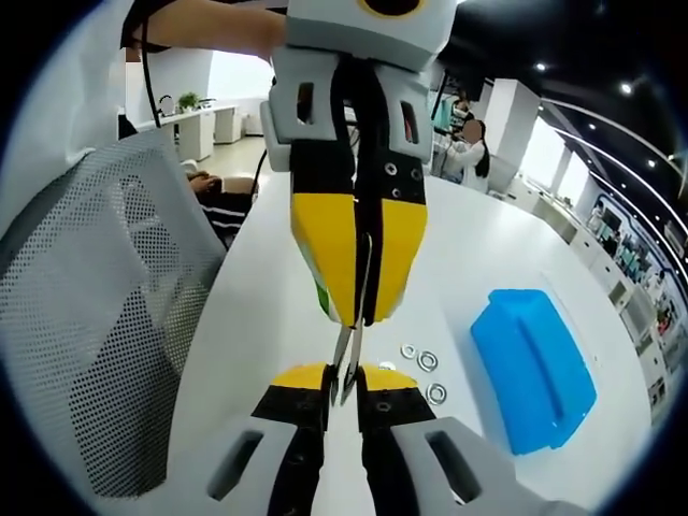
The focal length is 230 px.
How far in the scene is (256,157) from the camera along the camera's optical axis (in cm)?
278.2

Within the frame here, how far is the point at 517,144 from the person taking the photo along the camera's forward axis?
2.85 metres

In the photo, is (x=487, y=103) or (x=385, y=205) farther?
(x=487, y=103)

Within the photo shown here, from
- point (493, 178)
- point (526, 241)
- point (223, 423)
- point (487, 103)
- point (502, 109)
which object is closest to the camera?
point (223, 423)

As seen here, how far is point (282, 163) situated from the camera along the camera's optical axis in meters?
0.08

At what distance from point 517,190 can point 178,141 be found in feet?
16.12

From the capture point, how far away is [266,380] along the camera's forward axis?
0.466 ft

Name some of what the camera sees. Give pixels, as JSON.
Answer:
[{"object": "tweezers", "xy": [356, 350]}]

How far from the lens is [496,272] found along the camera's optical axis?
315 mm

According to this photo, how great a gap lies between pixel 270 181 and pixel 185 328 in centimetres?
32.3

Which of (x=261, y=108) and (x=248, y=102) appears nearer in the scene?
(x=261, y=108)

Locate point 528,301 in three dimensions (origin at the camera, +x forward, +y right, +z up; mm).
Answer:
(211, 226, -47)

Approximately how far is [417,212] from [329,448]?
149 millimetres

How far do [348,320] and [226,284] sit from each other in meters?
0.17

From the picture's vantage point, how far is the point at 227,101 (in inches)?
123.00

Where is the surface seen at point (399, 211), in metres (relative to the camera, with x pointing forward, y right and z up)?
(0.082, 0.020, 0.019)

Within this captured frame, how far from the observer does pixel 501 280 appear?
0.30 m

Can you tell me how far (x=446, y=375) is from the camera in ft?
0.55
